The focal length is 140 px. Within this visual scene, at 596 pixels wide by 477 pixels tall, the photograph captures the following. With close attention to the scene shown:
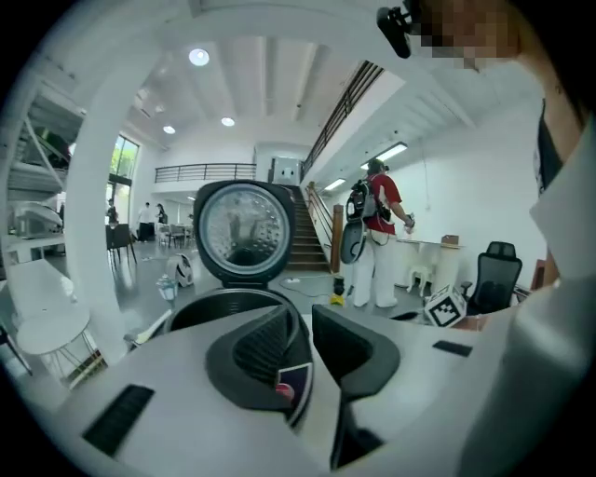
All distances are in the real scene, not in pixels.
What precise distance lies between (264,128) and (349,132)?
4805 mm

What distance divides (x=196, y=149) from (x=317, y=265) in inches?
255.85

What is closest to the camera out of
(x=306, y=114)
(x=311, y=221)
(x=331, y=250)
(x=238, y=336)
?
(x=238, y=336)

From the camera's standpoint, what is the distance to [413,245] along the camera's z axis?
1816 millimetres

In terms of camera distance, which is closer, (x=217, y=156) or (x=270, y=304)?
(x=270, y=304)

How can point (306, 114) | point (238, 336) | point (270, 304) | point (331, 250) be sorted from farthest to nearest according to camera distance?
point (306, 114), point (331, 250), point (270, 304), point (238, 336)

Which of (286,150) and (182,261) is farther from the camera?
(286,150)

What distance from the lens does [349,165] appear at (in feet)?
10.641

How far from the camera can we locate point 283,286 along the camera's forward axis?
74.02 inches

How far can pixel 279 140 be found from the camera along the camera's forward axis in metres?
5.326

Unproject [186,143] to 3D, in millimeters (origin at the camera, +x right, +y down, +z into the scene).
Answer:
(-4613, -3938, 4283)

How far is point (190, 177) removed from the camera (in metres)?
4.738

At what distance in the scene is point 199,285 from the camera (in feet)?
5.435

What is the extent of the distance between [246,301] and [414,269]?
240.0 cm

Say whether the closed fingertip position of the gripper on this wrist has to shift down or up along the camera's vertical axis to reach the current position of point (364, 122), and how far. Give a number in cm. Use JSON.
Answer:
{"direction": "up", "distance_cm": 167.3}

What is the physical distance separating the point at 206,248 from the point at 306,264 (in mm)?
2385

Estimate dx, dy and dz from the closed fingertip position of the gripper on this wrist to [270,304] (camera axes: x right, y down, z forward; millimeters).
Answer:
(-73, 108, 208)

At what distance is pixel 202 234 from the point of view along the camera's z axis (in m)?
0.319

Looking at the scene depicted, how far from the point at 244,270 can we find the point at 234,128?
684.2cm

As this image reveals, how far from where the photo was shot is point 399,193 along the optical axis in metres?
2.407

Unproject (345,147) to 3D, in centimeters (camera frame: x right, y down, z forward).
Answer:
(88.3, -167.7, 229.3)

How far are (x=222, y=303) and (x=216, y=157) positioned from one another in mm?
6578

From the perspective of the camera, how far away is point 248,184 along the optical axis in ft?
1.044

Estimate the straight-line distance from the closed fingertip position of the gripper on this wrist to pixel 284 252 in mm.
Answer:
256

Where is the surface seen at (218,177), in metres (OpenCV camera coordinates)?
(-3.270, -2.481, 5.110)

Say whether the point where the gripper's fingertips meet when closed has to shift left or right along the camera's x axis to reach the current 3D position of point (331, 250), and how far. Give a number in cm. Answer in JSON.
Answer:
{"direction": "right", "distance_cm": 64.1}
